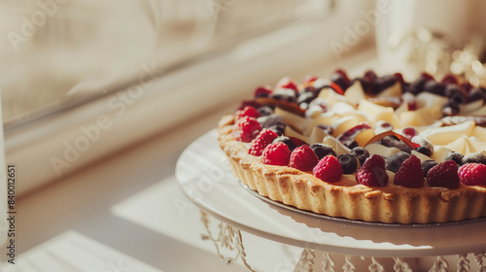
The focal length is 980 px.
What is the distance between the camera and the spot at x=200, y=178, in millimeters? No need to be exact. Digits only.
731

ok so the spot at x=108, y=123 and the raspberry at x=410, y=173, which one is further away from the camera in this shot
spot at x=108, y=123

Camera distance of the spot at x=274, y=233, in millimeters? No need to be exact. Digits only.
647

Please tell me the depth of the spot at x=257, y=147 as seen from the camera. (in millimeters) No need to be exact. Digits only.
727

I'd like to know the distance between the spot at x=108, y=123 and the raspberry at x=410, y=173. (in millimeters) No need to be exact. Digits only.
379

